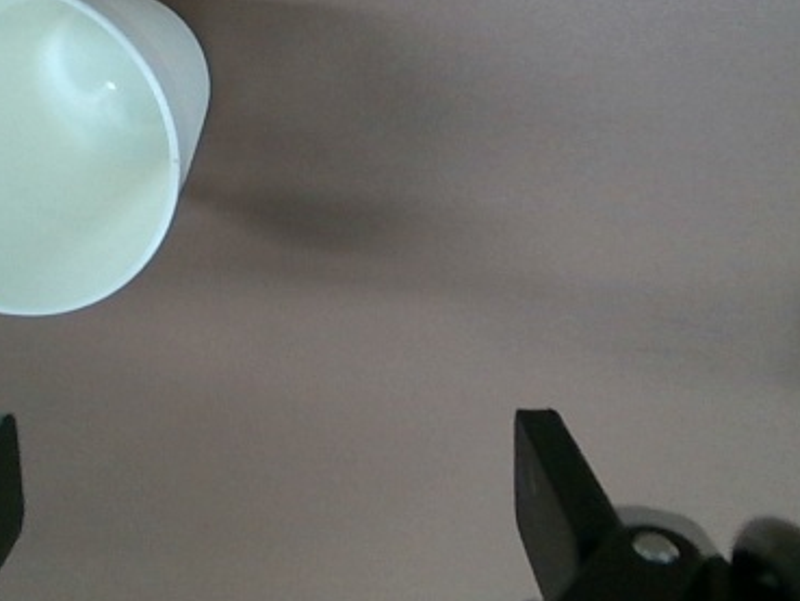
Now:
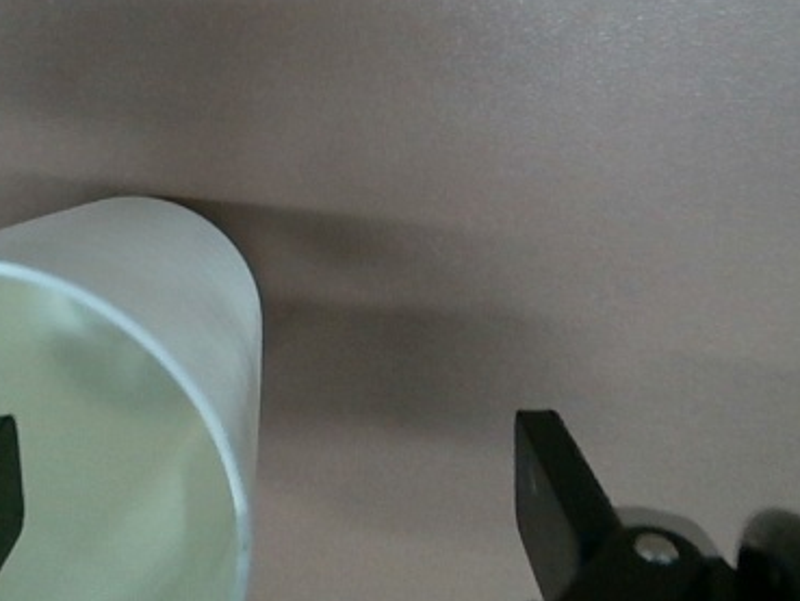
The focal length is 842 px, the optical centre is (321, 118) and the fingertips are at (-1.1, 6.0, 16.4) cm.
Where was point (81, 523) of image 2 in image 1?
[78, 214]
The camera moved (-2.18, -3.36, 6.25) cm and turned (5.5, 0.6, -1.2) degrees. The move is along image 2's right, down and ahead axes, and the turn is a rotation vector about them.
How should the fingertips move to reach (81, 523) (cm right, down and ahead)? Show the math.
Match in image 1: (78, 214)
Lens distortion: small
With the camera's turn undone = (78, 214) rotated by (-5.5, -0.6, 1.2) degrees = (62, 292)
Parallax in y = 292 − 523 = -231 px
Pixels from centre = 292 − 118 = 174 px
Depth = (focal length × move down − pixels from centre × move ahead) / parallax = (842 × (-3.36) − 174 × 6.25) / (-231) = (-2829.12 − 1087.5) / (-231) = -3916.62 / (-231) = 17.0 cm
Right of the camera = (x − centre x) × depth / focal length = (81 − 321) × 17.0 / 842 = -4.8 cm
Down from the camera = (y − centre y) × depth / focal length = (523 − 118) × 17.0 / 842 = 8.2 cm
From the fingertips = (right, down, depth) − fingertips = (-4.8, 8.2, 17.0) − (-1.1, 6.0, 16.4) = (-3.7, 2.2, 0.6) cm
Between the fingers? no
